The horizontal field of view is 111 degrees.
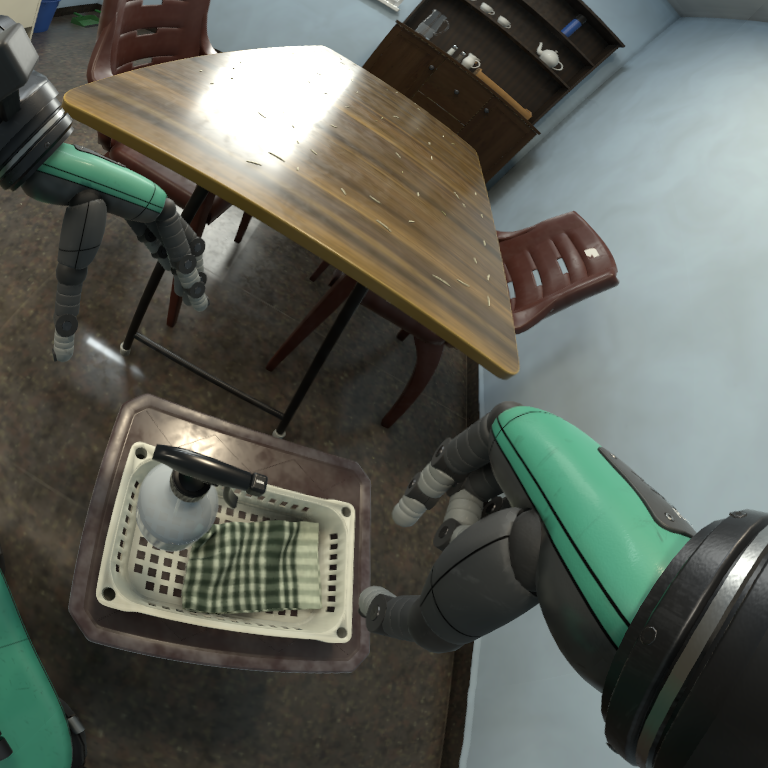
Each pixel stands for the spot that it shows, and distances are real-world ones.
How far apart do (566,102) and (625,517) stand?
3328 mm

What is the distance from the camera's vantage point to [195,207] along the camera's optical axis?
59.3cm

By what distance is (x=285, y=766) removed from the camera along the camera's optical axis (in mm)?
617

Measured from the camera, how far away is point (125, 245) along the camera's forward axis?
1084 millimetres

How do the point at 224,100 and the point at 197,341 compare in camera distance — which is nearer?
the point at 224,100

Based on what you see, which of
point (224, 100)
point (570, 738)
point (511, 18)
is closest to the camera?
point (224, 100)

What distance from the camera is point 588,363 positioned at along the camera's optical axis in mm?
1248

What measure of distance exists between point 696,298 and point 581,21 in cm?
234.8

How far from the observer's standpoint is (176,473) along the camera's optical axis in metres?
0.282

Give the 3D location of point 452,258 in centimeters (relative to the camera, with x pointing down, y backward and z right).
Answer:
(-20.4, -61.4, 11.1)

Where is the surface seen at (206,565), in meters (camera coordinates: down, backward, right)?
(0.207, -0.387, -0.202)

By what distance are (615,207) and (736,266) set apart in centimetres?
77.0

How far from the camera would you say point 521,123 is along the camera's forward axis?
210.7cm

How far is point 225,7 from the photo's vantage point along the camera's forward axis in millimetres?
1889

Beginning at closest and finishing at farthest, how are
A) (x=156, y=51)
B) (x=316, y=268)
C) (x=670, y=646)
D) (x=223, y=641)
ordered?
(x=670, y=646), (x=223, y=641), (x=156, y=51), (x=316, y=268)

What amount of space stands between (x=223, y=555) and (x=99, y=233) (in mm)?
367

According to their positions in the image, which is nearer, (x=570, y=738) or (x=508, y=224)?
(x=570, y=738)

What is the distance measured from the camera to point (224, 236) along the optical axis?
138.2 cm

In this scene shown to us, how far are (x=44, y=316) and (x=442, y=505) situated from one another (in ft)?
4.713

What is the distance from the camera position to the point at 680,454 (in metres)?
0.803

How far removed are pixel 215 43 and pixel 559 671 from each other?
4.151 m

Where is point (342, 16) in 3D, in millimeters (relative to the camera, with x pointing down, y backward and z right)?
(-2671, -1979, -302)
